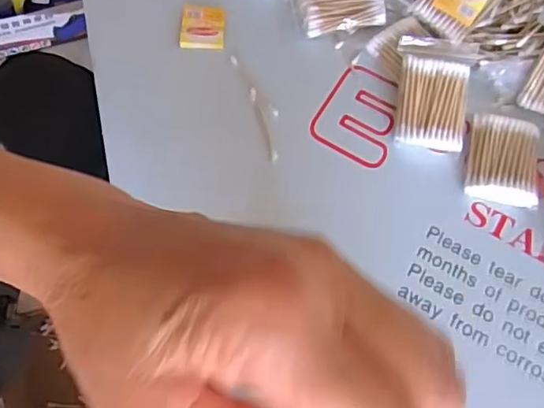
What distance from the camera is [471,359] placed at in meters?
0.438

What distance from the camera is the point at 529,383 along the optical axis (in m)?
0.434

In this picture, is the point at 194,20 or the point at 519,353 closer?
the point at 519,353

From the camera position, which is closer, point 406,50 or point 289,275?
point 289,275

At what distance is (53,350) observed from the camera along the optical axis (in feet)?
2.685

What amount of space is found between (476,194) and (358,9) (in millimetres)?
196

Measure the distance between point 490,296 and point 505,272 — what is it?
25 mm

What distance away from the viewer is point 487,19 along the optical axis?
51.9 cm

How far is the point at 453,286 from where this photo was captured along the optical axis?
45.4 centimetres

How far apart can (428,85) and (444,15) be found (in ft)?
0.259

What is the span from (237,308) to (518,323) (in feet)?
1.226

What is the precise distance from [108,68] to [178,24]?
7.9 centimetres

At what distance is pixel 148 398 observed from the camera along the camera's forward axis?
141 millimetres

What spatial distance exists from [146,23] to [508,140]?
0.339 metres

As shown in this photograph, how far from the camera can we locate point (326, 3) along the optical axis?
0.521 meters

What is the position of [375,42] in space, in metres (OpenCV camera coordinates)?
(0.093, -0.148, 0.517)

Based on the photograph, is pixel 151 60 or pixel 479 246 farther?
pixel 151 60

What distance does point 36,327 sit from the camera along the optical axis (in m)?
0.807

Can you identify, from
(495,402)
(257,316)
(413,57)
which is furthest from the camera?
(413,57)

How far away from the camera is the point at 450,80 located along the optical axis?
48.0 cm

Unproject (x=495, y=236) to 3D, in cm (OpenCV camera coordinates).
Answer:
(17.7, 2.5, 47.2)

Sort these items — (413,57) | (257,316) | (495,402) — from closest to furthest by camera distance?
(257,316), (495,402), (413,57)

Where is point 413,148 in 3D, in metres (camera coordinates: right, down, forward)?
(0.120, -0.049, 0.495)
